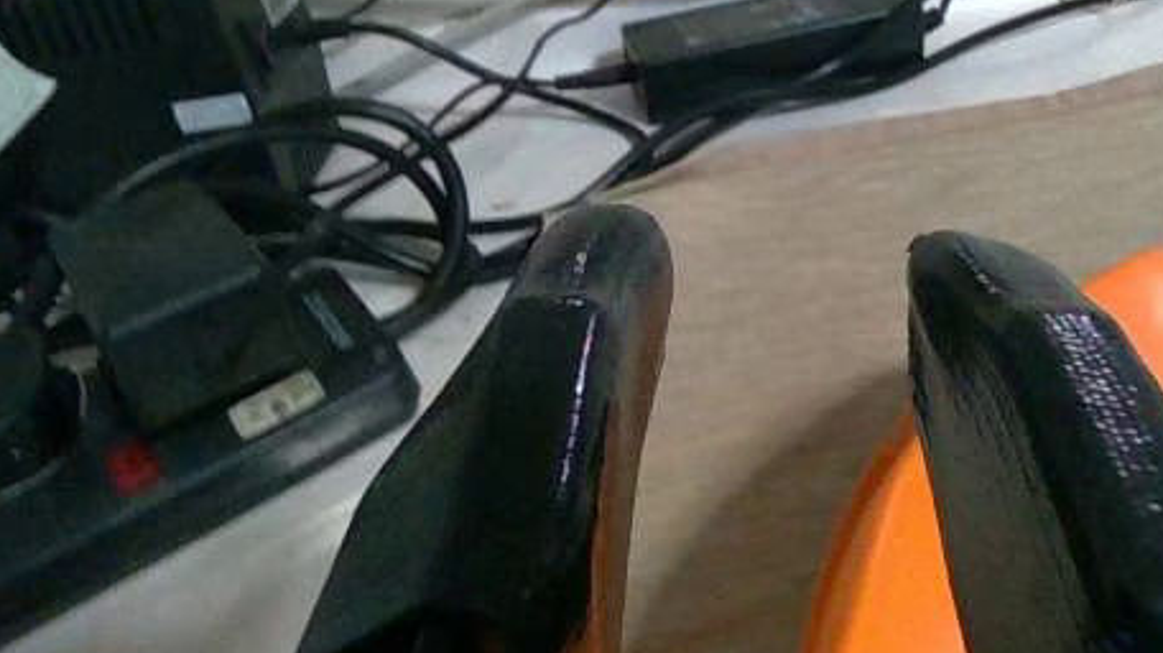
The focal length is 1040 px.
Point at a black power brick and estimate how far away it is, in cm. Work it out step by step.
Location: (692, 57)
Edge pixels: (631, 76), (919, 9)
Size in the image = √((919 - 631)² + (76 - 9)²) = 296 px
Real size ≈ 13.3 cm
Depth = focal length × real size / size in the image = 1040 × 13.3 / 296 = 46.7 cm
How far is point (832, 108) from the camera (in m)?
0.452
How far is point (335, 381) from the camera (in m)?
0.296
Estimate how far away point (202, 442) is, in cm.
27.8
